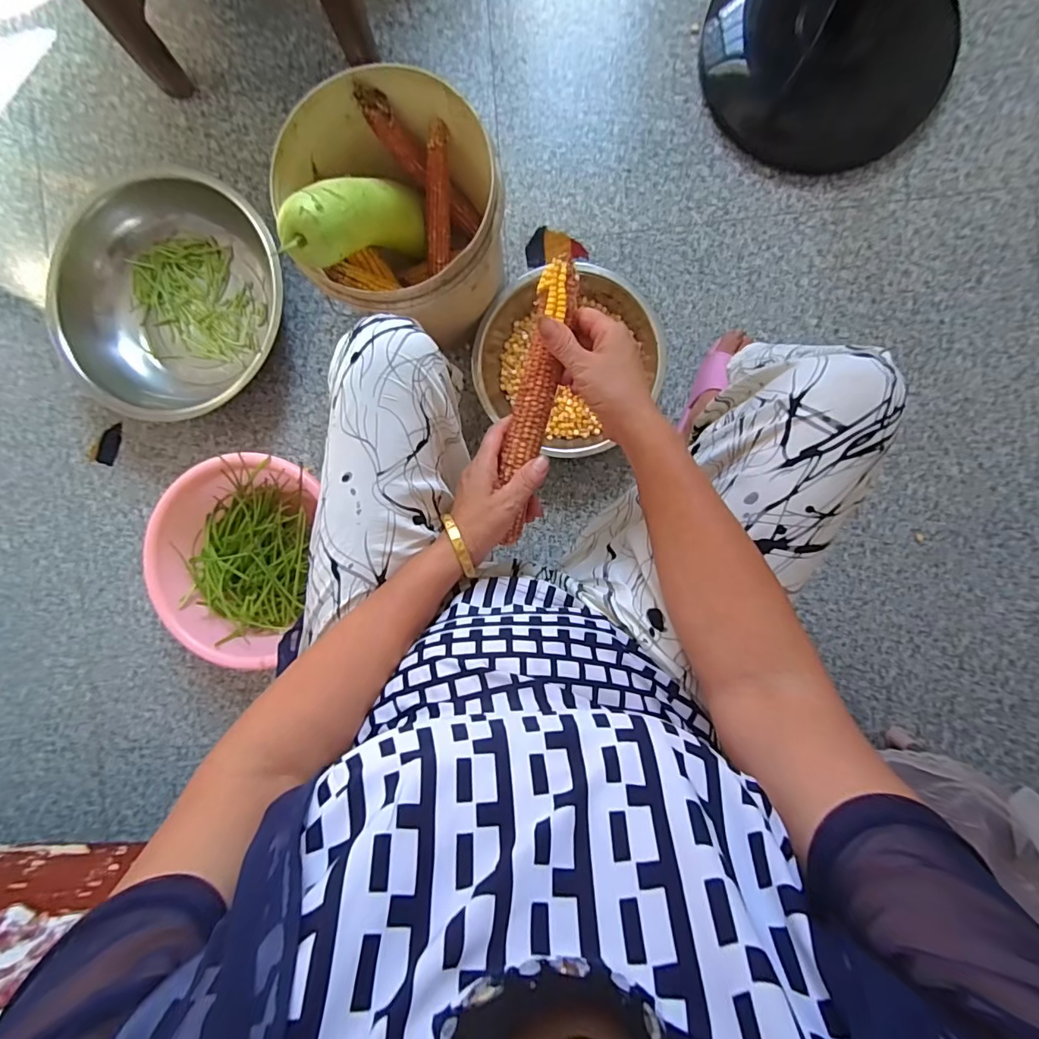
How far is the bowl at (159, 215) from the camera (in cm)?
80.0
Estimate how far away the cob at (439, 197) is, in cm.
68.6
